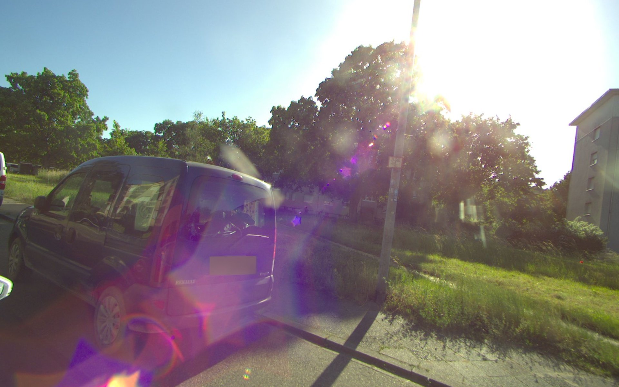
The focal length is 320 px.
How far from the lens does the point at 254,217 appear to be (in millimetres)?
3627

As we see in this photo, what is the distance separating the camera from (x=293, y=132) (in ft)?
83.4

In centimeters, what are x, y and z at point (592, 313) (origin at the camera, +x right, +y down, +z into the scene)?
(513, 195, 580)

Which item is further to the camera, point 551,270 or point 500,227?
point 500,227

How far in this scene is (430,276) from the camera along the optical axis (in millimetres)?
8082

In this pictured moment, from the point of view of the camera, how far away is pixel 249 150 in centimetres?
4088

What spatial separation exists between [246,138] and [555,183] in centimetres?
5445

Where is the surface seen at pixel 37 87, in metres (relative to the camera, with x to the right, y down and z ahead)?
(-31.81, -12.79, 36.97)

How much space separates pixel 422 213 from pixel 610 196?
700 inches

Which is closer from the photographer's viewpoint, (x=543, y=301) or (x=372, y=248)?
(x=543, y=301)

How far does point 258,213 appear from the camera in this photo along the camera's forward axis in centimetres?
342

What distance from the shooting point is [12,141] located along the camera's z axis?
3525cm

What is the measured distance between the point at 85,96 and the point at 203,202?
160 feet

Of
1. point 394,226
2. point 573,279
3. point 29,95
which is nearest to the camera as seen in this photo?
point 394,226

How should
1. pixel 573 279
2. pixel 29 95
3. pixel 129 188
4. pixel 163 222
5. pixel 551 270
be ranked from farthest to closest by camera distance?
pixel 29 95
pixel 551 270
pixel 573 279
pixel 129 188
pixel 163 222

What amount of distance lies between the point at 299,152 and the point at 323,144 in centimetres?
218

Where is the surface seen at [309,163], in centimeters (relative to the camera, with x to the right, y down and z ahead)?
(-9, -298, 2558)

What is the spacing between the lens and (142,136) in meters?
64.9

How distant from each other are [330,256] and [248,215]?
493cm

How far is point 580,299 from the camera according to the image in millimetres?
7002

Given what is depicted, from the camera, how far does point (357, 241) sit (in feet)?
43.5

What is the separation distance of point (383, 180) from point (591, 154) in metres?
27.5
